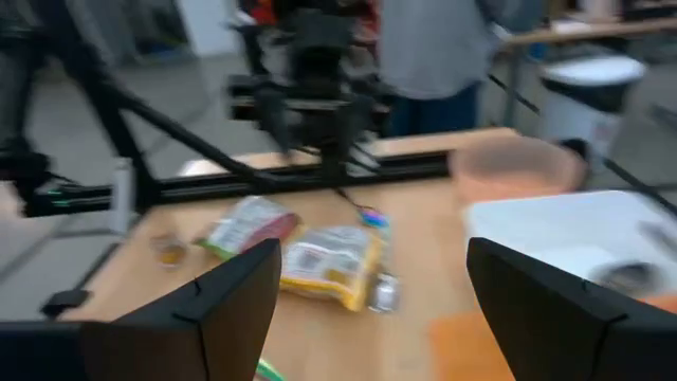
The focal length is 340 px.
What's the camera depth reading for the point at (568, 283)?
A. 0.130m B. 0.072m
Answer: B
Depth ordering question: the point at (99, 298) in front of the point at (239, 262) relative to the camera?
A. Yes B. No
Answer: B
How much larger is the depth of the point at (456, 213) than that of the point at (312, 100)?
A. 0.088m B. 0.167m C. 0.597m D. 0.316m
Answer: B
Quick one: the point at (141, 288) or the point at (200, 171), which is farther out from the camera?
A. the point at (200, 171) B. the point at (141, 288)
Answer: A
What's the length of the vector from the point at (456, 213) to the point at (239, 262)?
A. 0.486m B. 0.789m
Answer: A
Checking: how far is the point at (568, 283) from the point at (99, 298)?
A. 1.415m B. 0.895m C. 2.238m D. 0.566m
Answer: D
